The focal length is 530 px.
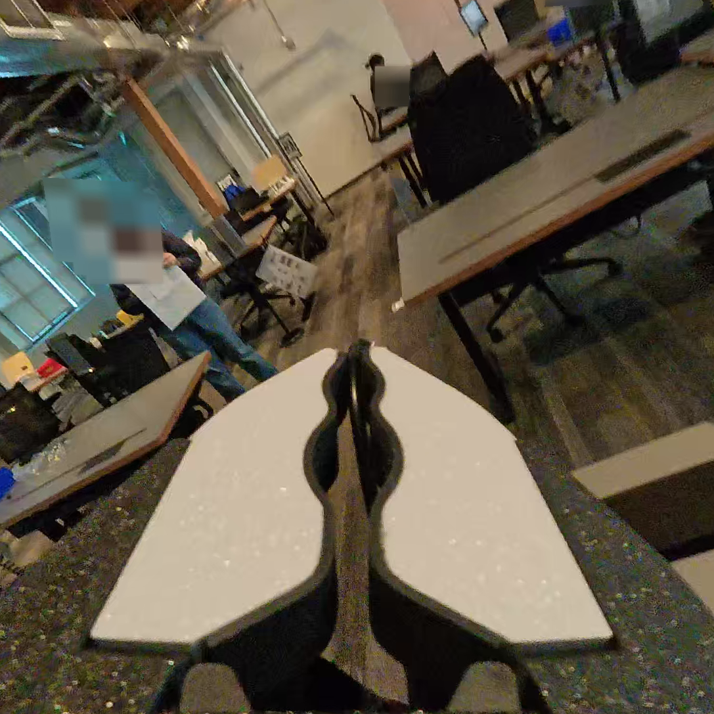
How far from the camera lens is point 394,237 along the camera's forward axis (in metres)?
5.043

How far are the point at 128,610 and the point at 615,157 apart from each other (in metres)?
1.989

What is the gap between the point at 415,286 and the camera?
1836 mm

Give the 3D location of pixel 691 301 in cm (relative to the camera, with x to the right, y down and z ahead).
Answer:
(131.0, -20.1, 209.7)

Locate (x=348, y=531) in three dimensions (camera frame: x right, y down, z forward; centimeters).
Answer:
(-3.1, 72.5, 209.9)

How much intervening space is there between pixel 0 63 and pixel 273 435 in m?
4.682

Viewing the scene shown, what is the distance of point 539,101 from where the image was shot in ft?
12.800

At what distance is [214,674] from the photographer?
5.7 cm

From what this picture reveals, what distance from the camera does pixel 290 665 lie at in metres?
0.071

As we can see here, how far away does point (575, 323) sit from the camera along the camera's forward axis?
2.393 m

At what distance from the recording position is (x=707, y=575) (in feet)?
1.730

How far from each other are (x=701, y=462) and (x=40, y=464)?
9.948 feet

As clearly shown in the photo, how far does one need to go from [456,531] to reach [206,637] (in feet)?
0.124

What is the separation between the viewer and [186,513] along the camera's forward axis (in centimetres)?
7.9

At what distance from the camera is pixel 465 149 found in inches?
122.20

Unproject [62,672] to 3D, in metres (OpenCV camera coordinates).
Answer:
(-0.033, 0.036, 0.057)
